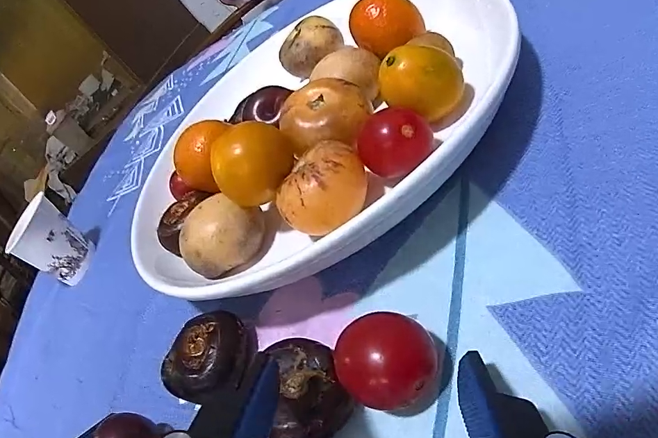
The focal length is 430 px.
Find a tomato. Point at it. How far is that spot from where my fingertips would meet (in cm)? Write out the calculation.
Where the fingertips would meet: pixel (374, 371), depth ≈ 12.9 cm
Tomato: pixel (385, 361), depth ≈ 12.1 cm
Forward = object depth - fingertip depth = 12.1 - 12.9 = -0.8 cm
Right of the fingertips ≈ 0.3 cm
Down from the fingertips ≈ -0.6 cm
Straight-line distance = √(forward² + right² + down²) = √((-0.8)² + 0.3² + (-0.6)²) = 1.0 cm
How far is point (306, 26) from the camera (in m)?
0.256
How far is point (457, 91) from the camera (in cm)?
17.5
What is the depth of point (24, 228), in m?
0.301
